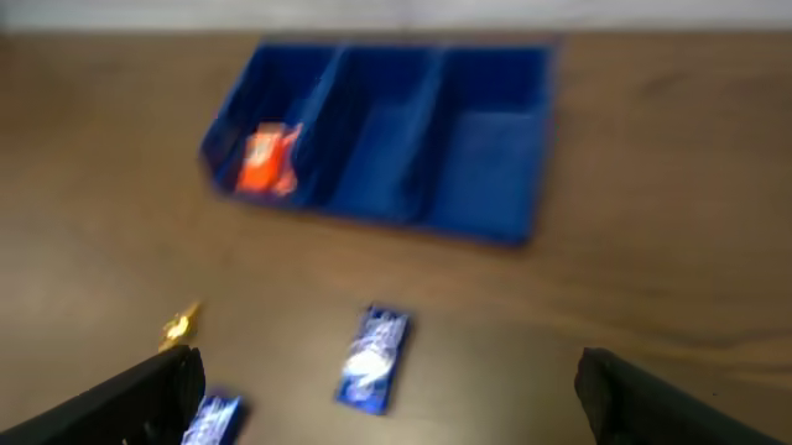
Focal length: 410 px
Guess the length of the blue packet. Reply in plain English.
I'd say 7.8 centimetres.
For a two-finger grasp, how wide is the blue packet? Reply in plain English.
Something like 4.0 centimetres.
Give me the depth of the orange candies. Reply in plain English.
41.1 centimetres from the camera.
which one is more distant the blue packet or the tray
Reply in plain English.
The tray, it's more distant.
